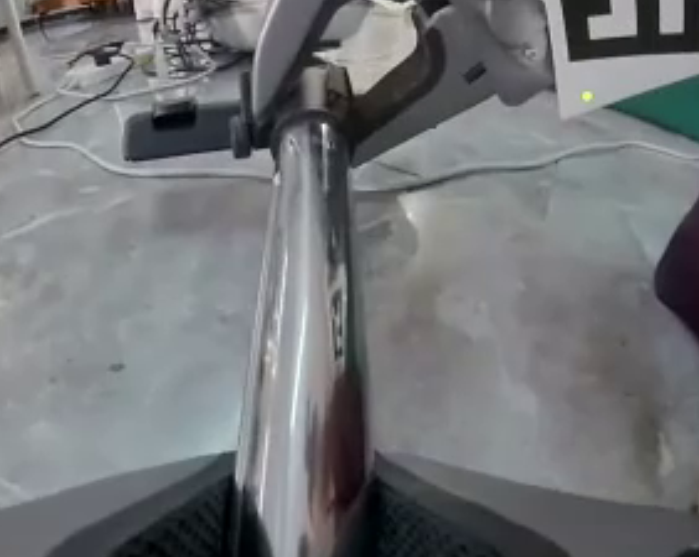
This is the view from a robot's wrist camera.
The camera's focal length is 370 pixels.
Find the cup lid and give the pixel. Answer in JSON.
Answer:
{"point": null}
What's the distance to the chrome wand at (303, 352) from the camera position, in centimetres? A rough figure will do. Answer in JSON.
Answer:
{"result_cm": 9}
So how far away from us is the spot at (197, 332) in this picture, in centimetres? A rough figure will do. Answer in JSON.
Answer:
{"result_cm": 22}
